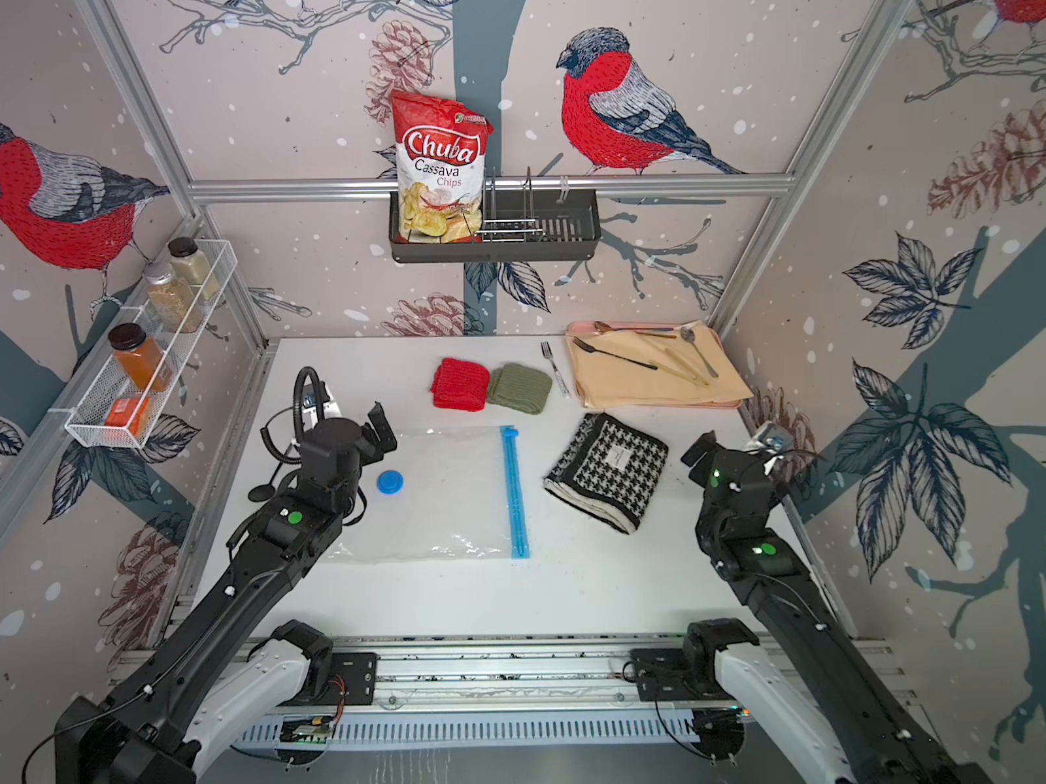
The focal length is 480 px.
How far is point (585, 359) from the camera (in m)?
1.183
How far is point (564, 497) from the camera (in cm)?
93.0
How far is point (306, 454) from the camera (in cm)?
54.9
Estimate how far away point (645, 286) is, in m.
1.200
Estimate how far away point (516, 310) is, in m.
1.243
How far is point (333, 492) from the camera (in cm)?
56.1
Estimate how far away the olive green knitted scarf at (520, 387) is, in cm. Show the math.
Edge pixels: (490, 379), (549, 395)
Physical size ≈ 13.8 cm
Apparent size = √((549 - 490)² + (395 - 379)²) = 61 px
Depth = focal length × physical size / apparent size = 480 × 13.8 / 61 = 108.6 cm
